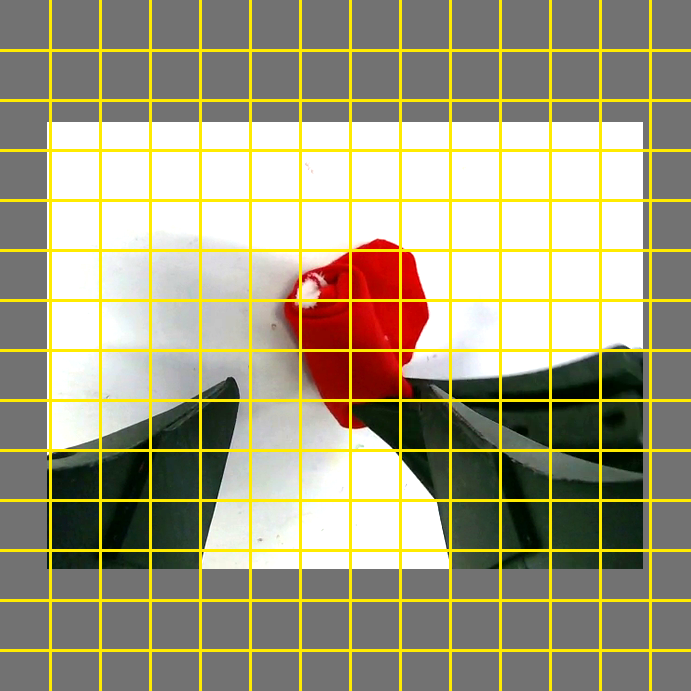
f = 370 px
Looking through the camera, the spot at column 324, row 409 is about 8.3 inches away.
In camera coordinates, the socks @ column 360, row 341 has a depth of 6.3 inches.
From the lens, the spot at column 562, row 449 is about 5.2 inches away.
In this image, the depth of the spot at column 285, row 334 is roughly 7.3 inches.
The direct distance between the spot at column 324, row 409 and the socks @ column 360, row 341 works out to 2.6 inches.
